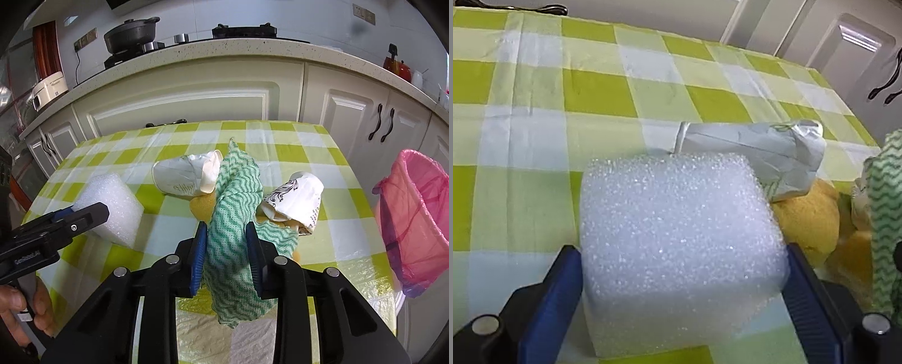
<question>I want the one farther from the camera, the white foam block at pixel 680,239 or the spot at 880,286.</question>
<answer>The spot at 880,286</answer>
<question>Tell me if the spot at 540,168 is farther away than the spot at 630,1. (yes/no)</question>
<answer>No</answer>
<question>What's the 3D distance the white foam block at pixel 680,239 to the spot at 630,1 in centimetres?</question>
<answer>~36.1 centimeters</answer>
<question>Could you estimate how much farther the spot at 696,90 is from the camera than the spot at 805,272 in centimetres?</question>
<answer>~23.7 centimeters</answer>
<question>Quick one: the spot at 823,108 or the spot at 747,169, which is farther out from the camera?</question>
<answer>The spot at 823,108</answer>
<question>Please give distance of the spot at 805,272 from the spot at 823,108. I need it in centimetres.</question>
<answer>~37.5 centimeters</answer>
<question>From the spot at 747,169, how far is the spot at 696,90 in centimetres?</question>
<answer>~21.8 centimeters</answer>
